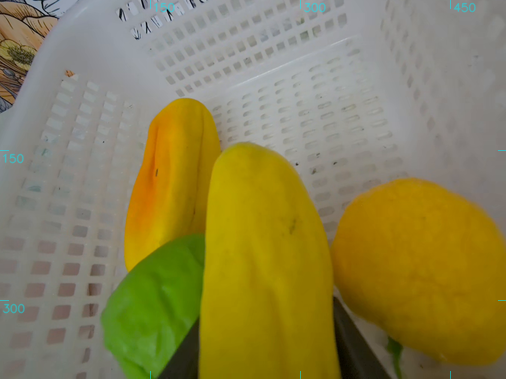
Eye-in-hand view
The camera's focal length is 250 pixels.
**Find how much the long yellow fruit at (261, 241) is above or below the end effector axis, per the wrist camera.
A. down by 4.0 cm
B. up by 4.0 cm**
B

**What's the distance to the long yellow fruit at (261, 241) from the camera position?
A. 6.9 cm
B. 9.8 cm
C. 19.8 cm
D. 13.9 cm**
A

